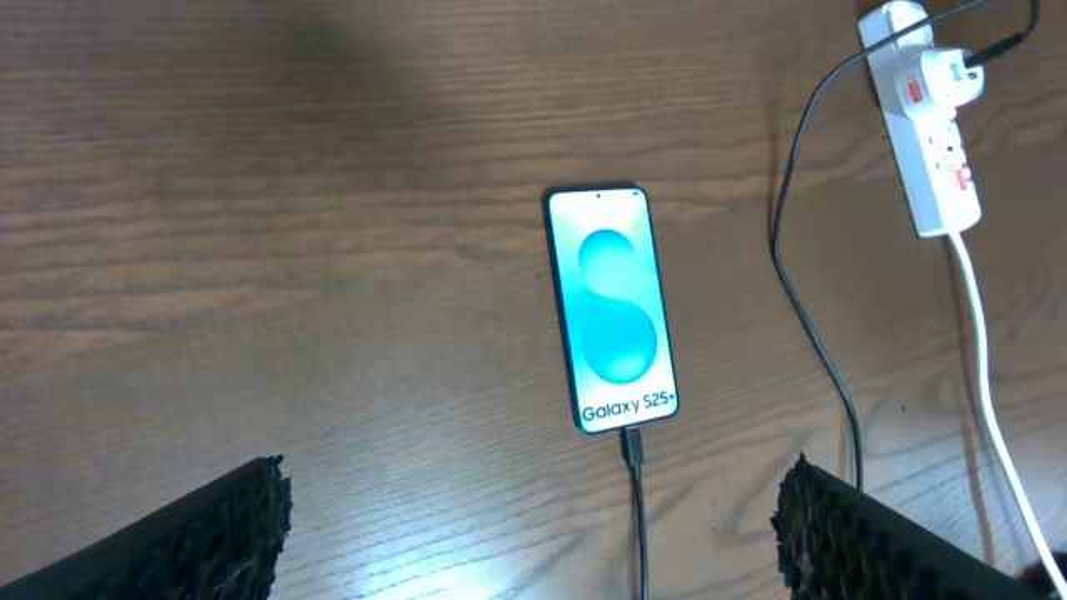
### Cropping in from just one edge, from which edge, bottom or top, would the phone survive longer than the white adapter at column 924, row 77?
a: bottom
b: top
b: top

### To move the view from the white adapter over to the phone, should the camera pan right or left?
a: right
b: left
b: left

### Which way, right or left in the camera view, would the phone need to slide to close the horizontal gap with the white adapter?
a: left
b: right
b: right

